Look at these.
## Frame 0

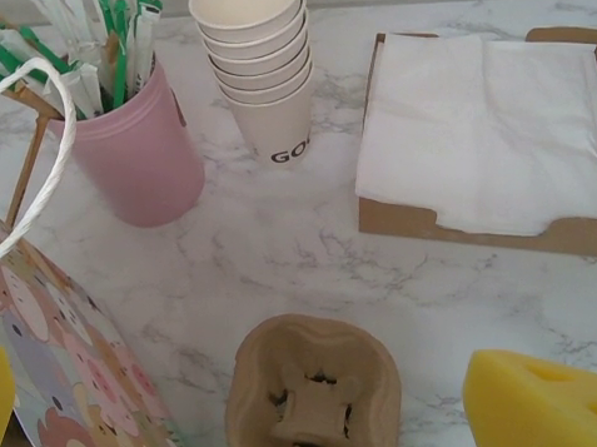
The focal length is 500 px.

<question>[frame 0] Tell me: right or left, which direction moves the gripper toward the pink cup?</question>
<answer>left</answer>
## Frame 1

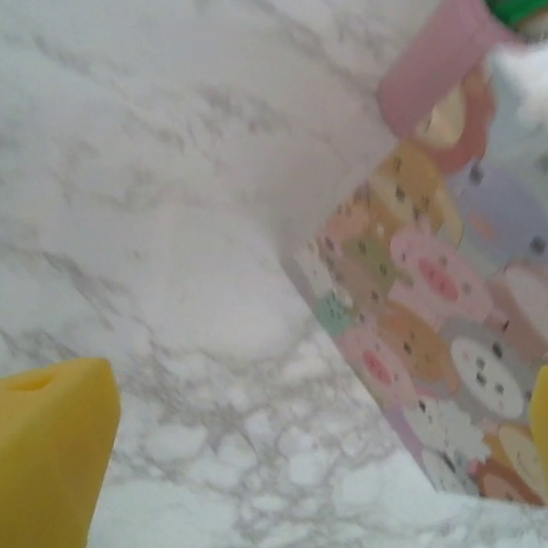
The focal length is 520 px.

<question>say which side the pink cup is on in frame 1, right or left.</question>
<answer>right</answer>
